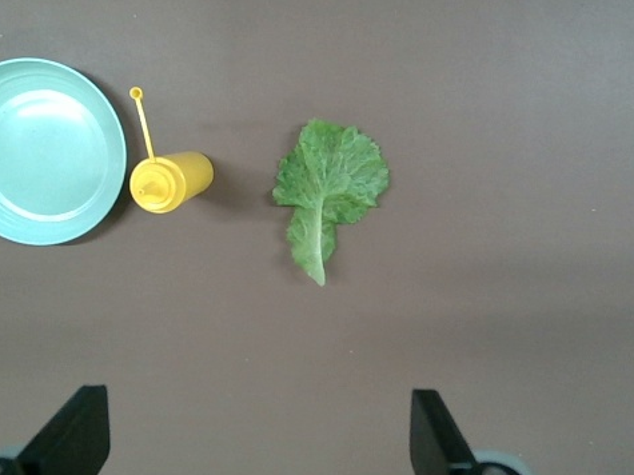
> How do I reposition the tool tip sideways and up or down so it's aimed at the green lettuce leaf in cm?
Right by 5.5 cm, up by 5.3 cm
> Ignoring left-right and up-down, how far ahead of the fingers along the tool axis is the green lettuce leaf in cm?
About 39.8 cm
